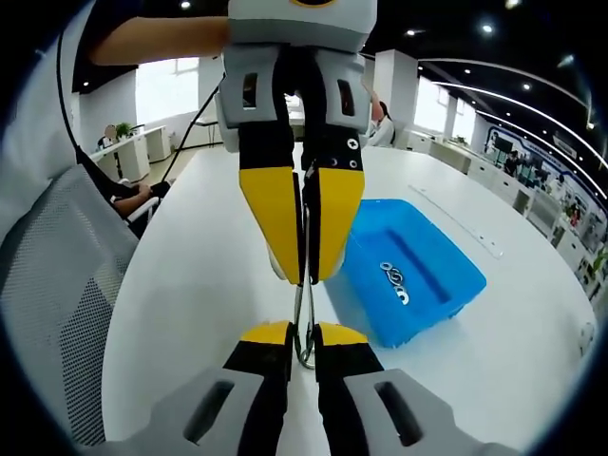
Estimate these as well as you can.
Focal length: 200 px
**Question:** At what distance from the camera does the point at [256, 306] appear? Tell me briefly.
**Answer:** Its depth is about 17.1 centimeters.

**Question:** At what distance from the camera does the point at [223, 212] appear? Tell me briefly.
**Answer:** Approximately 29.5 centimeters.

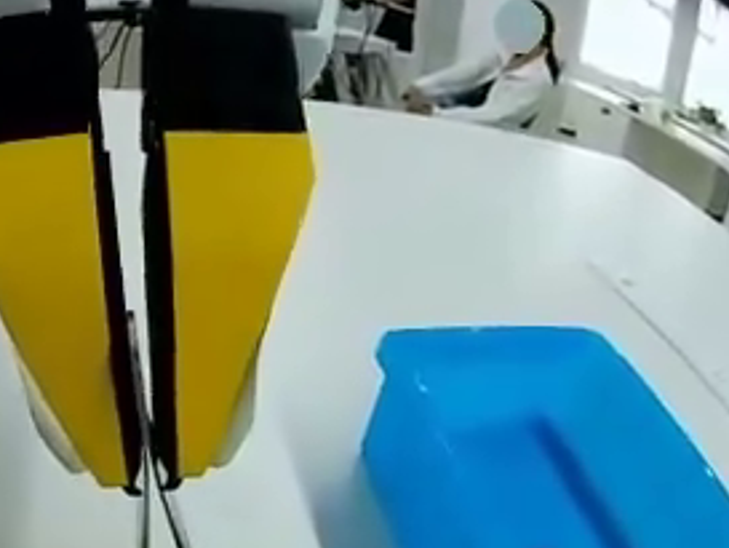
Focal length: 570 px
**Question:** At what distance from the camera does the point at [22, 535] appear? Tell me briefly.
**Answer:** Its depth is about 13.9 centimeters.

**Question:** At what distance from the camera does the point at [351, 220] appear? Tell me briefly.
**Answer:** Approximately 41.8 centimeters.

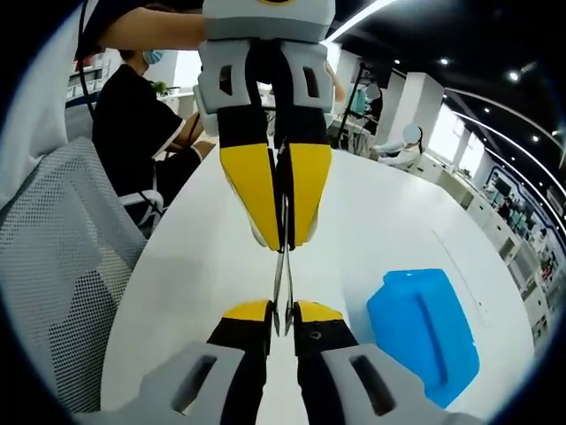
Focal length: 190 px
**Question:** At what distance from the camera does the point at [275, 201] appear? Tell me briefly.
**Answer:** Its depth is about 7.7 centimeters.

**Question:** At what distance from the camera does the point at [198, 204] appear? Tell me briefly.
**Answer:** Approximately 26.7 centimeters.

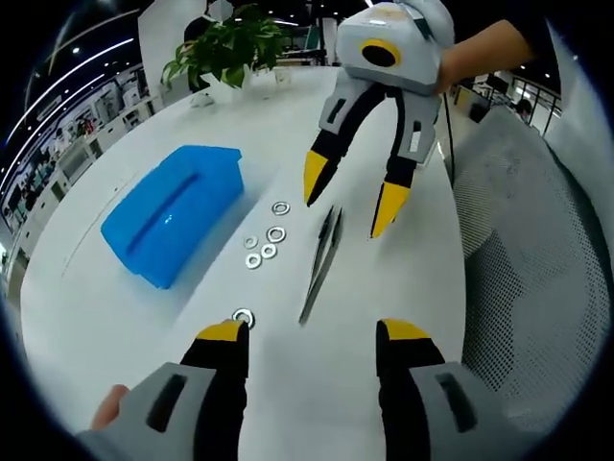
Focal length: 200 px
**Question:** At what distance from the camera does the tweezers at [322, 254] appear? Tell me briefly.
**Answer:** Its depth is about 18.1 centimeters.

**Question:** At what distance from the camera does the point at [482, 242] appear? Tell me briefly.
**Answer:** Approximately 19.4 centimeters.

